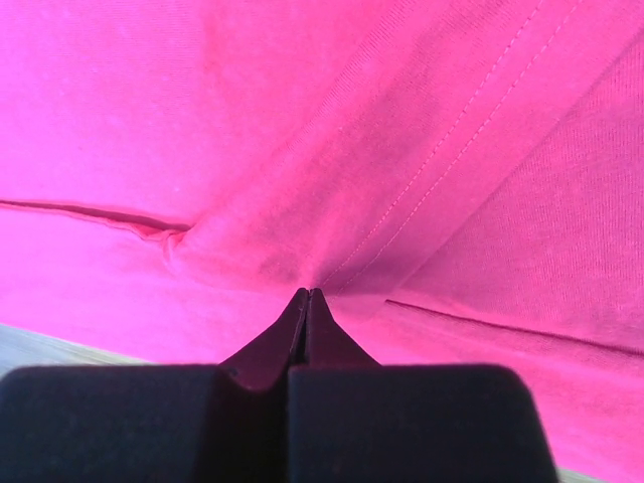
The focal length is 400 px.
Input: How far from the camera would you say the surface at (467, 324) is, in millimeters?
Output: Around 153 mm.
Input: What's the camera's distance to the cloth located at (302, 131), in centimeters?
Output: Around 12.5 cm.
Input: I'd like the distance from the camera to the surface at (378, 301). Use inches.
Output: Around 6.2 in.
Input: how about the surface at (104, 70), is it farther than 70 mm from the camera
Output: Yep.
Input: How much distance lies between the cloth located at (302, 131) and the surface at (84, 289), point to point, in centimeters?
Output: Around 19.2 cm.
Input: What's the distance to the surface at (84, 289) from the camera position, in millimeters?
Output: Around 239 mm.
